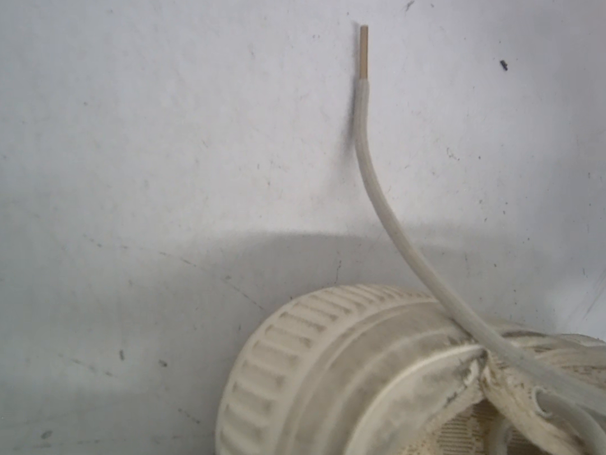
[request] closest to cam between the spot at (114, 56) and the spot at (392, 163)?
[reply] the spot at (114, 56)
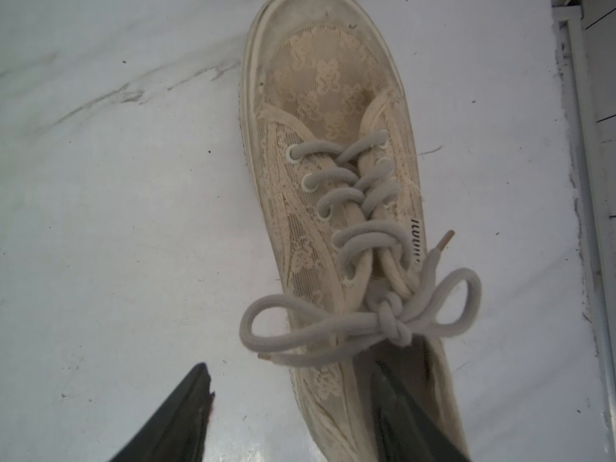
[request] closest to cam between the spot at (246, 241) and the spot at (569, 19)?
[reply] the spot at (246, 241)
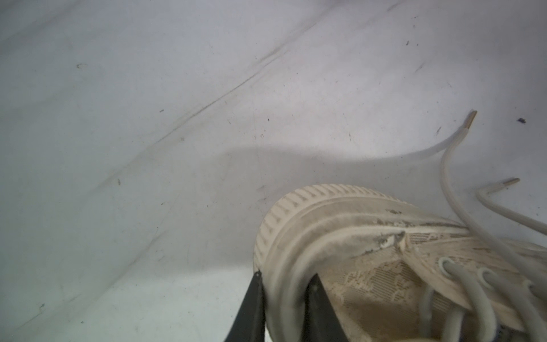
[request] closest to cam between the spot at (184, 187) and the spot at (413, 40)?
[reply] the spot at (184, 187)
